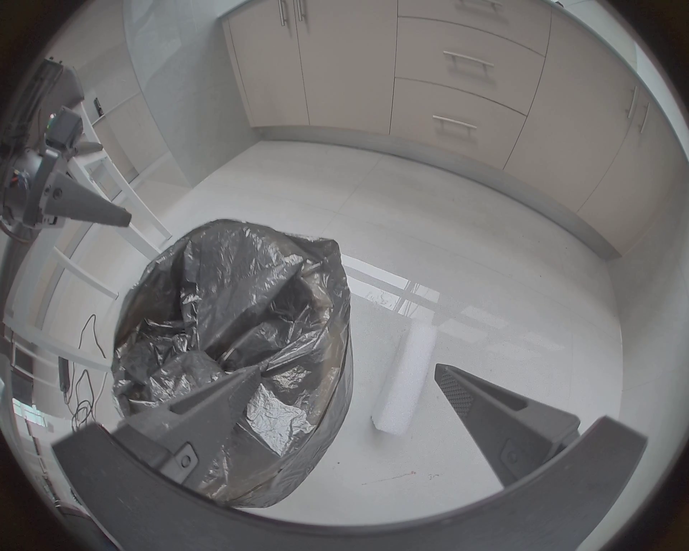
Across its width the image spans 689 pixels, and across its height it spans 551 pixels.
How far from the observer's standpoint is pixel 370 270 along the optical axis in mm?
430

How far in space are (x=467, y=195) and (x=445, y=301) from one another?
0.466m

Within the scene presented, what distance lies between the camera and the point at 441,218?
0.514m

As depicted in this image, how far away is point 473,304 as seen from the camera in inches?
14.76

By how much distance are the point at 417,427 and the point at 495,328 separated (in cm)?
27.3

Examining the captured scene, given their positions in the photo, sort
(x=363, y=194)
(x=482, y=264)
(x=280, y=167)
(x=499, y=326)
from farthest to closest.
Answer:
(x=280, y=167) > (x=363, y=194) > (x=482, y=264) > (x=499, y=326)

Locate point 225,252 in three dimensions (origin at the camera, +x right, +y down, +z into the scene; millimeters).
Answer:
(-96, -19, 134)

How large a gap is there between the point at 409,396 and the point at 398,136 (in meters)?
0.808

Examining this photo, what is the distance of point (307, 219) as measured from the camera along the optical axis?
0.527m

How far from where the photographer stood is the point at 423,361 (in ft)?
0.777

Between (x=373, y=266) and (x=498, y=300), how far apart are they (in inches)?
12.86

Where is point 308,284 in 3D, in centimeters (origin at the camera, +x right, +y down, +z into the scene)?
(-2.4, 0.6, 12.0)

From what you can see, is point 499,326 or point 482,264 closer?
point 499,326

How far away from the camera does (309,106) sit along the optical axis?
0.619 m

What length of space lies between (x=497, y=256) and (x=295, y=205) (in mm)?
633

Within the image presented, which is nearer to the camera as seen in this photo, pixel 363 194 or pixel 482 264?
pixel 482 264

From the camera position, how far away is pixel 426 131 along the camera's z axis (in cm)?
53.1

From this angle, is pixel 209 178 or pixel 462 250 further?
pixel 209 178

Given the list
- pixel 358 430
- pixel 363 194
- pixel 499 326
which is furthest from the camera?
pixel 363 194

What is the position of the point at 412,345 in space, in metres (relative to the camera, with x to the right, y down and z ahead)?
(0.097, 0.101, 0.251)

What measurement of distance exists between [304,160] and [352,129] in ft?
0.818

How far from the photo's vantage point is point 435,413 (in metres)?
0.271

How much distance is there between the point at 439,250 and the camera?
45.5 centimetres
